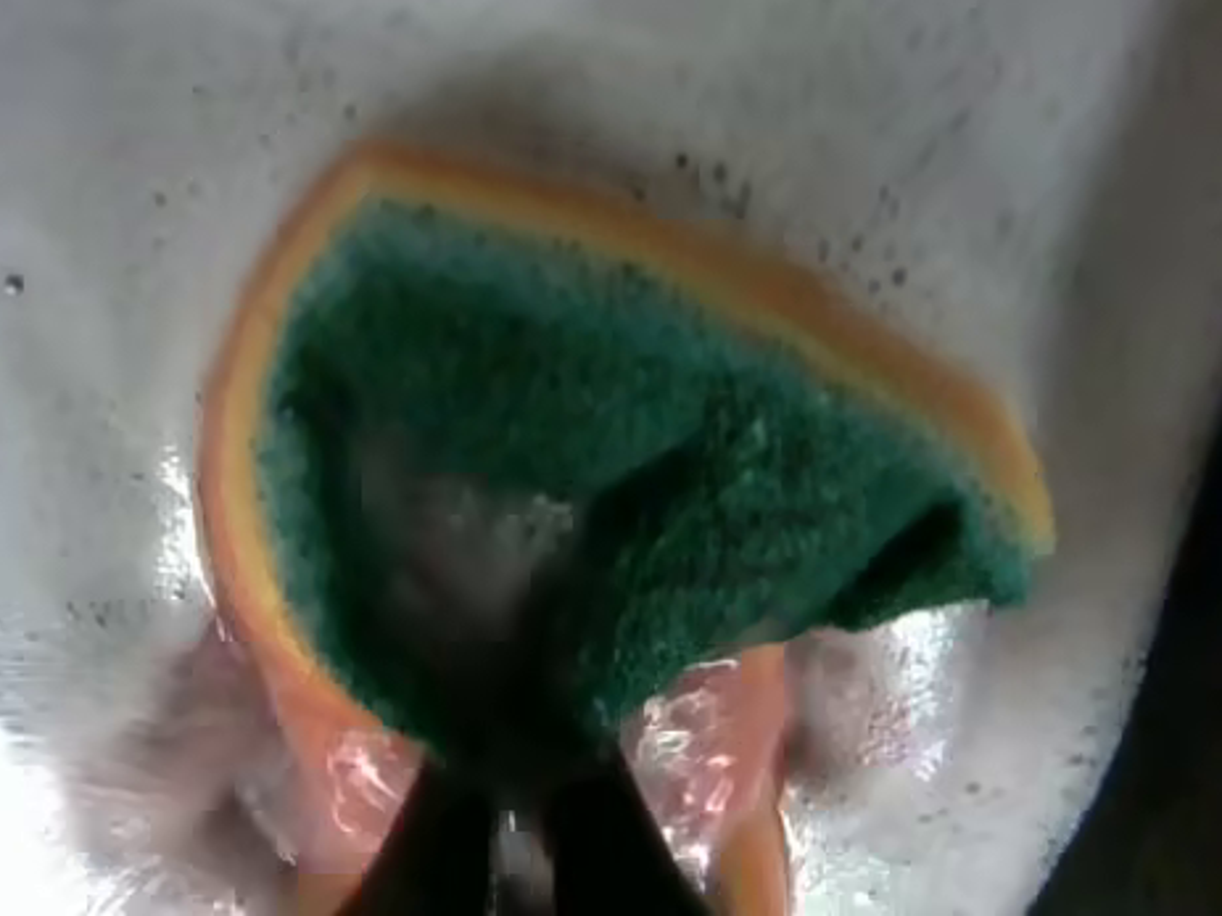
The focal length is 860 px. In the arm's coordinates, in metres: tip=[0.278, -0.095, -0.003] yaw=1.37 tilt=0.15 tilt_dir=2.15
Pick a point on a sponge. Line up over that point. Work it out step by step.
Sponge: at (613, 494)
Where the gripper would land: (530, 743)
Offset right in the picture: about 0.008 m
Offset up in the picture: about 0.031 m
Picture right, in the arm's axes = (cos(yaw), sin(yaw)) = (cos(1.37), sin(1.37)) = (0.199, 0.980)
Picture up, in the arm's axes = (-sin(yaw), cos(yaw)) = (-0.980, 0.199)
Move = offset right * picture right + offset up * picture up = 0.008 * (0.199, 0.980) + 0.031 * (-0.980, 0.199) = (-0.029, 0.014) m
New position = tip + move = (0.278, -0.095) + (-0.029, 0.014) = (0.249, -0.081) m
Distance to move = sqrt((-0.029)^2 + 0.014^2) = 0.032 m
Lined up before the move (within 0.02 m)? 0.032 >= 0.02, so no
